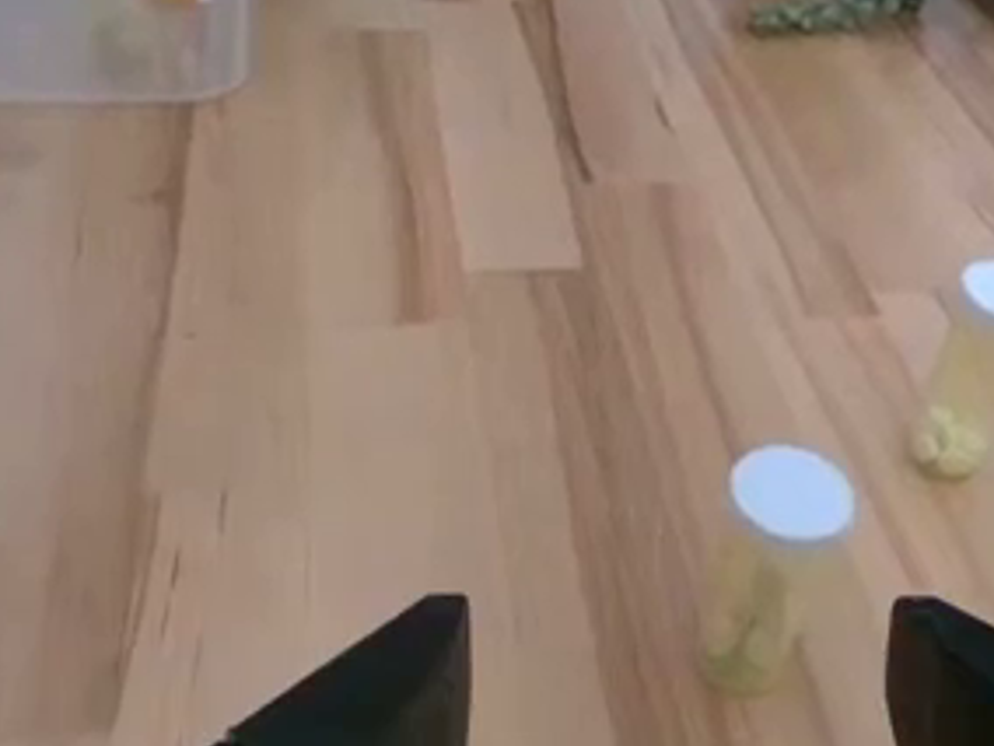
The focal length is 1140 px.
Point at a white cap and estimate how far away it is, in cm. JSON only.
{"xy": [785, 485], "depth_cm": 23.9}
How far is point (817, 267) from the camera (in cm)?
40.1
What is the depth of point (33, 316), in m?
0.346
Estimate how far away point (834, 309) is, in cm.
38.6
